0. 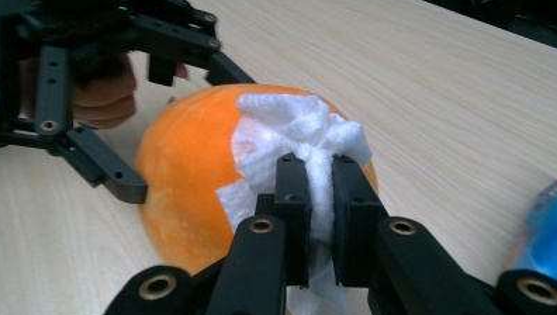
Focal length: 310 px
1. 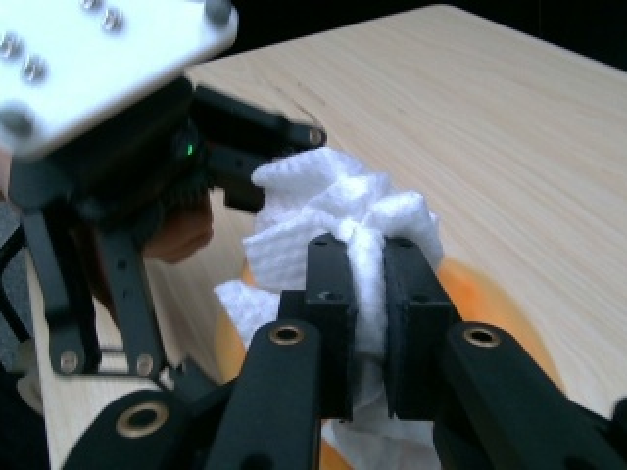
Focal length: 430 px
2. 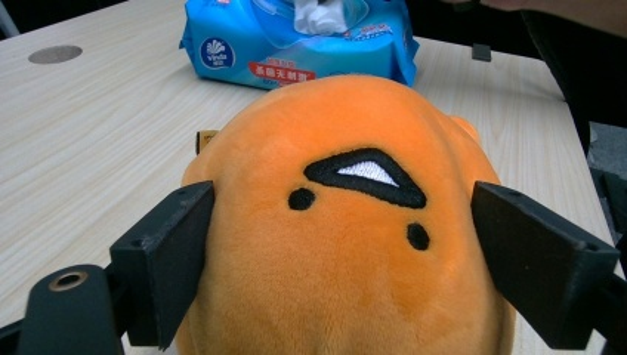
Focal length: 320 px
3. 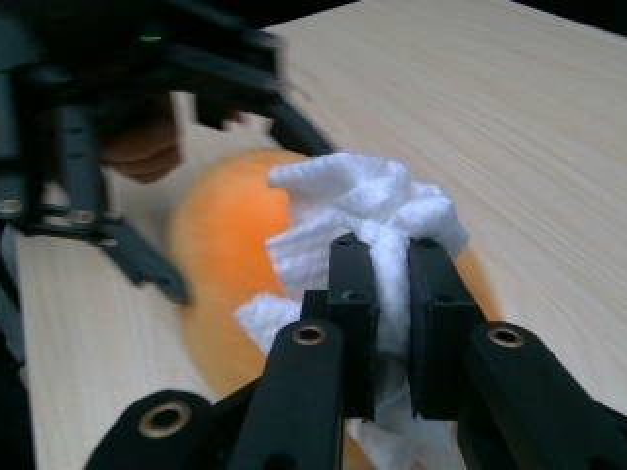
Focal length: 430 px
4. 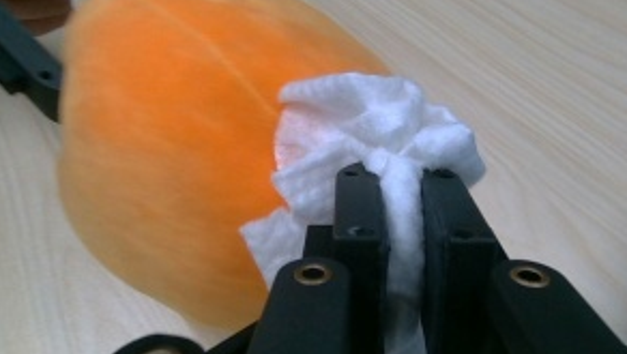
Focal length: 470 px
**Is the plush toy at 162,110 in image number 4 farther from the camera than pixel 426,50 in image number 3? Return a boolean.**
false

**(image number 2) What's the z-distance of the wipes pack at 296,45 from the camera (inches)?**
10.2

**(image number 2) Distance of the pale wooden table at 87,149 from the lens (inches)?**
9.2

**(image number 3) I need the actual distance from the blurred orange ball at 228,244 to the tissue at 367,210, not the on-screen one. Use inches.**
1.9

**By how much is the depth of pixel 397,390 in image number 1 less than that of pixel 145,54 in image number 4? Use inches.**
1.7

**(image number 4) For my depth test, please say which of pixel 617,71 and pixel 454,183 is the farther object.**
pixel 617,71

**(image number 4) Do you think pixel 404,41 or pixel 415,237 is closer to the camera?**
pixel 415,237

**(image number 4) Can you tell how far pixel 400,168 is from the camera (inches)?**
3.9

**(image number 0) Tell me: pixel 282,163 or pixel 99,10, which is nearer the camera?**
pixel 282,163

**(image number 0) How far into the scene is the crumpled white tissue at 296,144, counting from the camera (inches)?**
4.3

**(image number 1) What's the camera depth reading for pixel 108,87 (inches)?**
3.8

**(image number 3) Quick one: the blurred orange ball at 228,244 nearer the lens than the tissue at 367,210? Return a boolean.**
false

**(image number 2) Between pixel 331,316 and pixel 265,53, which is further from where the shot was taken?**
pixel 265,53

